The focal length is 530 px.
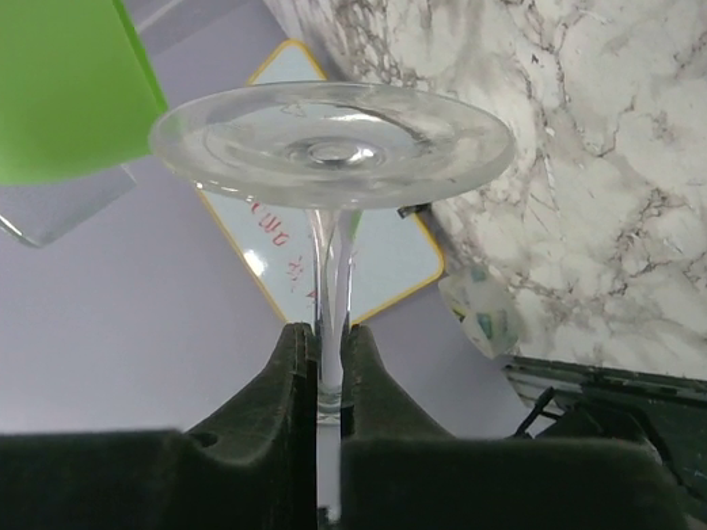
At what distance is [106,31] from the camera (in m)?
0.186

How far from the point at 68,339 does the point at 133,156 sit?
73.9 cm

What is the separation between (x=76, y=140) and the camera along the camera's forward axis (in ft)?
0.660

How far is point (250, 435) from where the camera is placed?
0.074m

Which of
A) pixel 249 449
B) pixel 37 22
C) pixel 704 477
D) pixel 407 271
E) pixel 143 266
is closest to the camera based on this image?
pixel 249 449

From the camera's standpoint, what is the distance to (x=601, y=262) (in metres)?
0.349

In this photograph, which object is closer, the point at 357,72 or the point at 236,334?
the point at 357,72

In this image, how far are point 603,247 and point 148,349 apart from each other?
0.710m

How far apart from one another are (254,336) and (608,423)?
52.7cm

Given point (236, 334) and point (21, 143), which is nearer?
point (21, 143)

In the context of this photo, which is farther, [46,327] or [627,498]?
[46,327]

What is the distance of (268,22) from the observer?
2.960 ft

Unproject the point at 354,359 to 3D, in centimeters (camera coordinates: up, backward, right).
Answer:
(-2.0, -11.3, 0.0)

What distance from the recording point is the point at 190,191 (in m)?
0.868

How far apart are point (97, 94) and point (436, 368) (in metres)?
0.699

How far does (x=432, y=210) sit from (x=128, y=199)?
0.514 meters

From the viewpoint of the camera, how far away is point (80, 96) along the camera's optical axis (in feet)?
0.630

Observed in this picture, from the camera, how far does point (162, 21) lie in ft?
2.743

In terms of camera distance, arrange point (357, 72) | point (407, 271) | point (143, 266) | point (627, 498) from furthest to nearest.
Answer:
point (143, 266) → point (407, 271) → point (357, 72) → point (627, 498)

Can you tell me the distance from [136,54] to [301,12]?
547 mm

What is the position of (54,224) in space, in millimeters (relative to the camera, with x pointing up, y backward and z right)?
(23, -302, -171)

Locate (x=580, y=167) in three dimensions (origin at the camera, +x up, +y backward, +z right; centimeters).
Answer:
(5.7, -30.7, 13.1)

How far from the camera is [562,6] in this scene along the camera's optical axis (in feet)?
0.799
